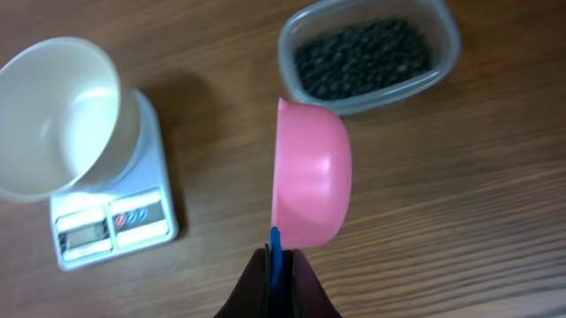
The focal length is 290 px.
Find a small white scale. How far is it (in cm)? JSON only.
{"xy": [112, 220], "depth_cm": 33.4}
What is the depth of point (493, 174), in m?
0.30
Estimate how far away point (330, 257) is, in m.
0.31
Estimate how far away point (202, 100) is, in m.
0.37
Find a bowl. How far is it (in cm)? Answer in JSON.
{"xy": [331, 14], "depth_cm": 29.6}
